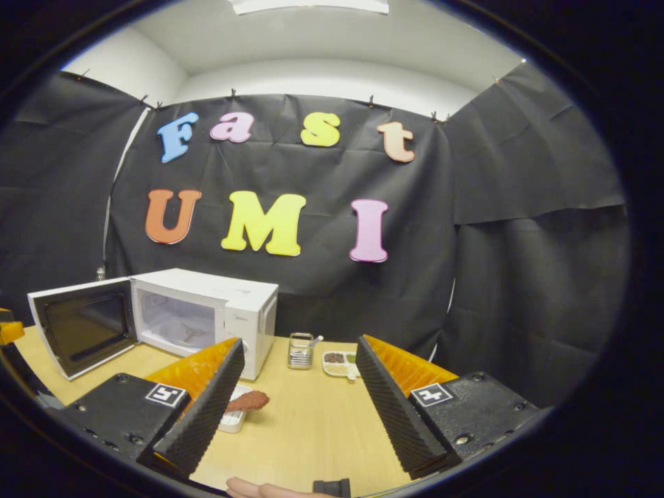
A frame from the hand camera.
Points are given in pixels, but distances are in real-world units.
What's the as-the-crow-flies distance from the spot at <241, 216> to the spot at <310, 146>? ~20.2 inches
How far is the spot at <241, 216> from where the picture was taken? ~35.7 inches
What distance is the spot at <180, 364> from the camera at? ~3.3 inches
